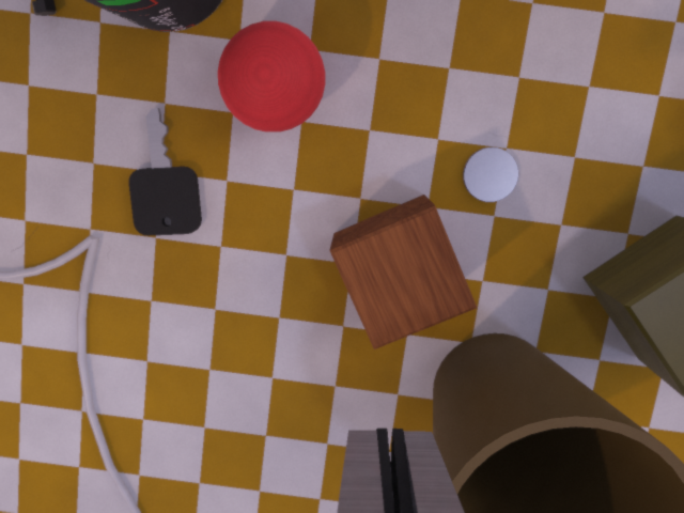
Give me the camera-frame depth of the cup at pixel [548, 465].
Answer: ~253 mm
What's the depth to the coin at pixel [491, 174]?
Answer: ~256 mm
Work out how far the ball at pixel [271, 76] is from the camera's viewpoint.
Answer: ~215 mm
